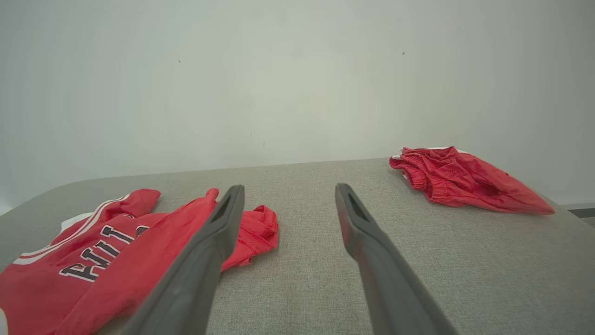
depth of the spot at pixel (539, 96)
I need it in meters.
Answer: approx. 0.562 m
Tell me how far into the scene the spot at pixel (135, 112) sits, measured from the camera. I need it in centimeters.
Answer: approx. 66.2 cm
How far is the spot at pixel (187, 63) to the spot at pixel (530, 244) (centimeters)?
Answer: approx. 74.1 cm
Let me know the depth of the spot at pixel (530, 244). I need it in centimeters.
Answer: approx. 24.2 cm
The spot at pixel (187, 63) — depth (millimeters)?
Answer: approx. 596 mm
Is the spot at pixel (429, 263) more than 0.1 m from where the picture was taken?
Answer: yes
